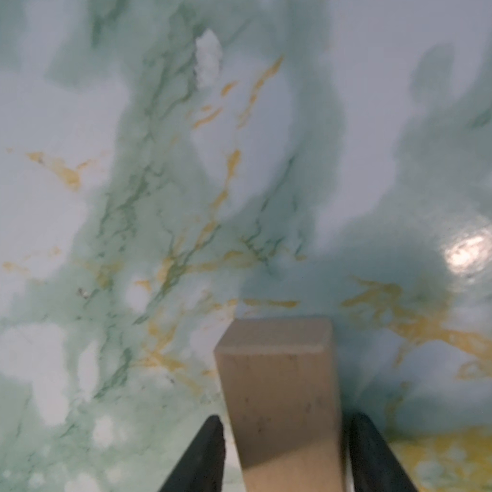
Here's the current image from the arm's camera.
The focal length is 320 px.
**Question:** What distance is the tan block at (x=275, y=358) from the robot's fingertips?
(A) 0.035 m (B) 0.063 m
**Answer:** (A) 0.035 m

